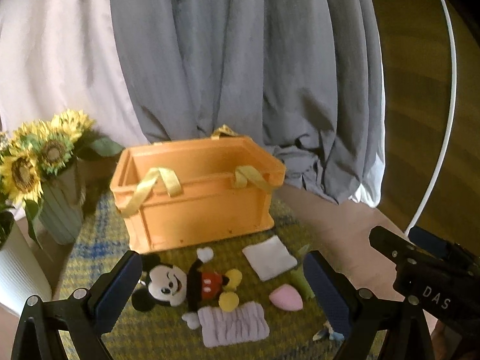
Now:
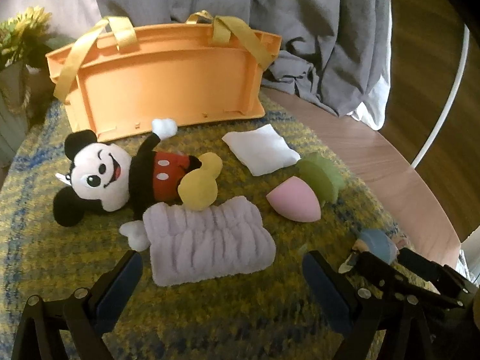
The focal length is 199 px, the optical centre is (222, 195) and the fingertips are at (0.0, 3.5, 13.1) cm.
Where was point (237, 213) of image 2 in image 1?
[249, 312]
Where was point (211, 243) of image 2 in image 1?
[235, 327]
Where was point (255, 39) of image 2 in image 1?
[265, 182]
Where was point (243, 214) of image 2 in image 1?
[252, 313]
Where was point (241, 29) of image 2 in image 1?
[254, 177]
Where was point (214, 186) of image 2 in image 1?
[237, 299]
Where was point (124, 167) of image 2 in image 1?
[183, 283]
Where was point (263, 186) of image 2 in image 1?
[267, 287]
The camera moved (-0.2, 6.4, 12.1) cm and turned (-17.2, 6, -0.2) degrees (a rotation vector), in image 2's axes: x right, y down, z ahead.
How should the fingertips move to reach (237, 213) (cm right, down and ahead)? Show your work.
Match in image 1: (249, 312)
Lens distortion: too large to triangulate
Estimated depth ~ 13.2 cm
Right of the camera = (x - centre x) * depth / focal length = (237 - 222) * 13.2 / 199 = 1.0 cm
Down from the camera = (y - centre y) * depth / focal length = (213 - 195) * 13.2 / 199 = 1.2 cm
From the fingertips = (right, down, depth) - fingertips = (1.0, 1.2, 13.2) - (0.0, 3.5, 13.1) = (1.0, -2.3, 0.1) cm
Is that point where the fingertips would close? no
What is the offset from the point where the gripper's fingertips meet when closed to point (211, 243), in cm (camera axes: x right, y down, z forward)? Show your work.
Match in image 1: (235, 327)
Lens distortion: too large to triangulate
Estimated depth ~ 11.5 cm
Right of the camera = (x - centre x) * depth / focal length = (211 - 222) * 11.5 / 199 = -0.6 cm
Down from the camera = (y - centre y) * depth / focal length = (243 - 195) * 11.5 / 199 = 2.8 cm
From the fingertips = (right, down, depth) - fingertips = (-0.6, 2.8, 11.5) - (0.0, 3.5, 13.1) = (-0.6, -0.7, -1.6) cm
Is that point where the fingertips would close? maybe
